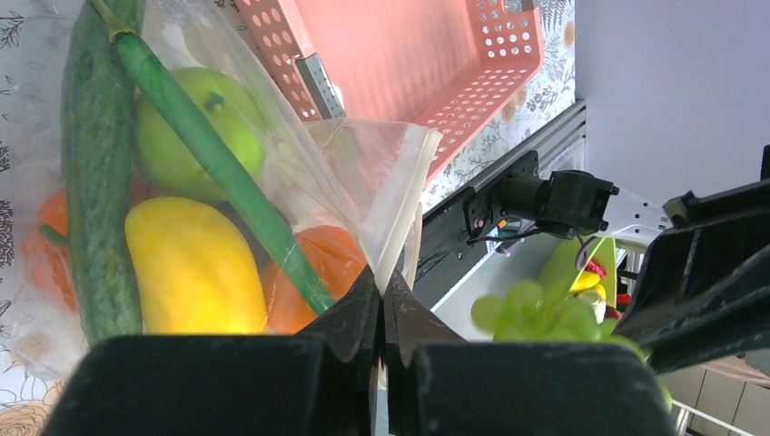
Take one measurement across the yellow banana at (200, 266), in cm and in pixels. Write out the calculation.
Actual span ≈ 5.9 cm
Edge pixels: (137, 280), (253, 256)
Span in pixels = √((253 − 137)² + (280 − 256)²) = 118 px
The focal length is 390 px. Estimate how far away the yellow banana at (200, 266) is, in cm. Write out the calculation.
Depth = focal length × actual span ÷ span in pixels = 390 × 5.9 ÷ 118 = 19.5 cm
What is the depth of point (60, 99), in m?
0.233
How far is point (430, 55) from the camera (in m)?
0.441
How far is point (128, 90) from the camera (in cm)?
21.5
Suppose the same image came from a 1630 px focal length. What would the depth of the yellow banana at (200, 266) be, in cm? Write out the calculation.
Depth = focal length × actual span ÷ span in pixels = 1630 × 5.9 ÷ 118 = 81.5 cm
